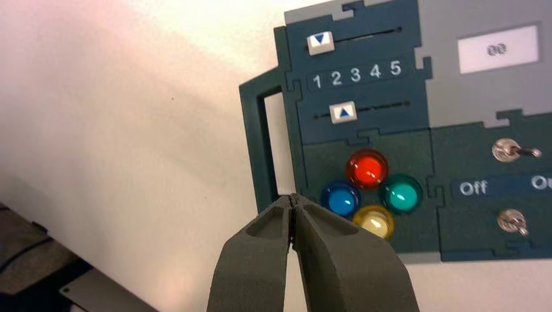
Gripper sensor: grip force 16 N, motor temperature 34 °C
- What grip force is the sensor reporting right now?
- 16 N
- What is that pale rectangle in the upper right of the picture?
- It's a small display panel showing two zeros.
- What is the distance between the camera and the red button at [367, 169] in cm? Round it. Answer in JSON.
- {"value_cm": 21}
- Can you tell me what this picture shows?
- It shows a dark robot gripper in front of a grey and dark blue-green control panel with coloured buttons, sliders and toggle switches on a pale surface.
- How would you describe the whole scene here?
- A puzzle-like control panel with a dark handle lies on a light surface, filling the right side of the view. It has two sliders, four round buttons in red, blue, green and yellow, and a pair of metal toggle switches. The dark fingers of a gripper reach in from the bottom, and the left side is mostly bare surface with some dark items in the lower corner.
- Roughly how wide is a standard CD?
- A standard CD is about 12 centimetres across.
